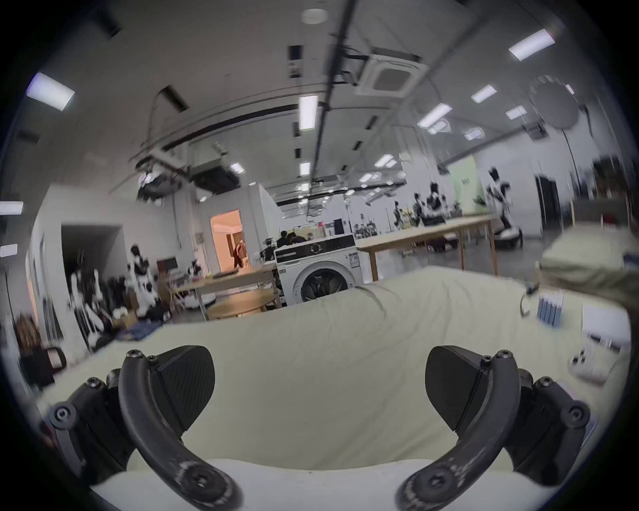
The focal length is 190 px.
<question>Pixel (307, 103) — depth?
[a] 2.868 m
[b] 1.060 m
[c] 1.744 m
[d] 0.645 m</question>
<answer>a</answer>
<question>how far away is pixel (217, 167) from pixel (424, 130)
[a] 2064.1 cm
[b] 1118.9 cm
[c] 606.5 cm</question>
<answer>c</answer>
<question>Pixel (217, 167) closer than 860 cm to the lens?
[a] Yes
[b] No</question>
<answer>a</answer>
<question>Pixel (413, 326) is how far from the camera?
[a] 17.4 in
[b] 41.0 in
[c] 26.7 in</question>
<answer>a</answer>
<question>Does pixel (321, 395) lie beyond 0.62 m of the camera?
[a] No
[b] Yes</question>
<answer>a</answer>
